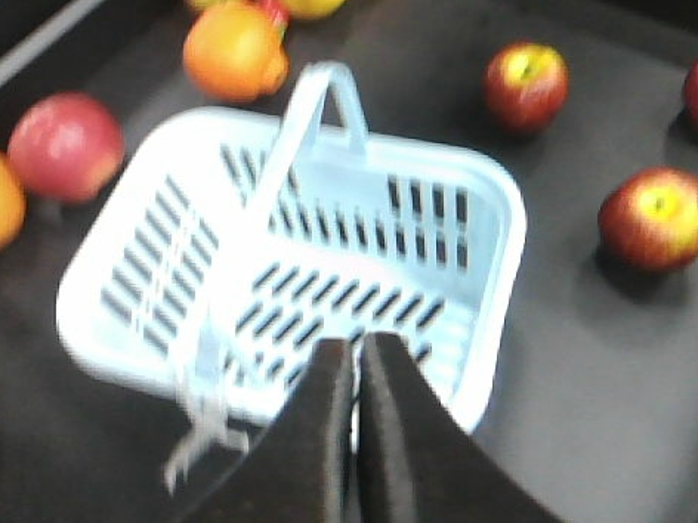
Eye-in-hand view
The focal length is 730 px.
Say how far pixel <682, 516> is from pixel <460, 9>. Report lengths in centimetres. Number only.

50.4

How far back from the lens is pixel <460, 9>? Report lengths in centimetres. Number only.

73.9

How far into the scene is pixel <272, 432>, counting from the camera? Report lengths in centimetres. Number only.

8.8

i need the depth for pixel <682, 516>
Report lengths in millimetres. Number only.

493

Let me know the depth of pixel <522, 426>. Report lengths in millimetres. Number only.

537

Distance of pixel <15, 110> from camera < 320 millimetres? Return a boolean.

False

